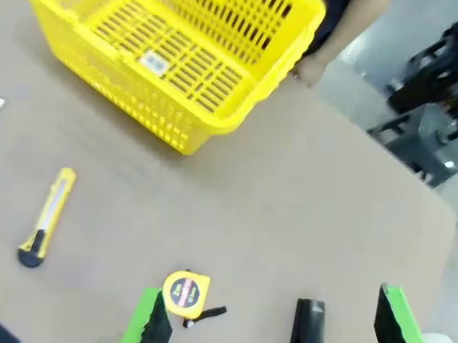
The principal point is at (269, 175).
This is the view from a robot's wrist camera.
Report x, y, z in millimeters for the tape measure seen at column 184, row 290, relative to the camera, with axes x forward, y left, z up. (483, 109, -144)
